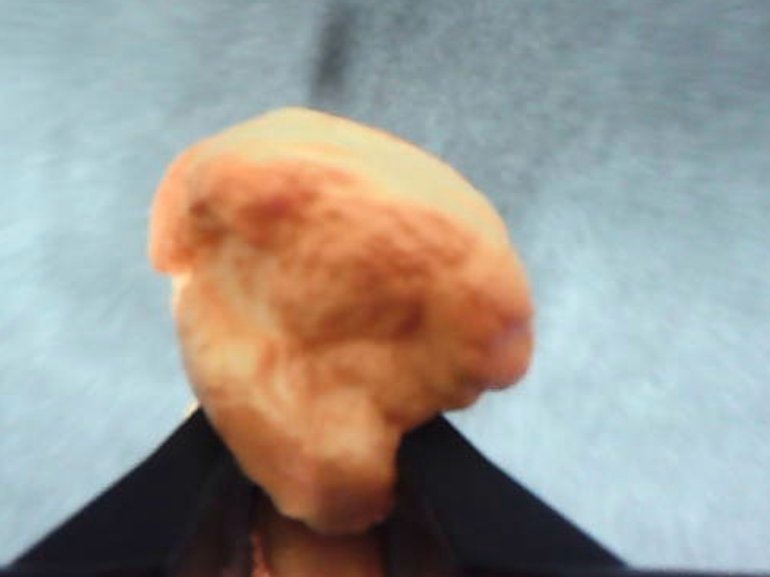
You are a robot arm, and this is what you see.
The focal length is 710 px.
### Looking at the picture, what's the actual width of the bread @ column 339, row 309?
4.5 cm

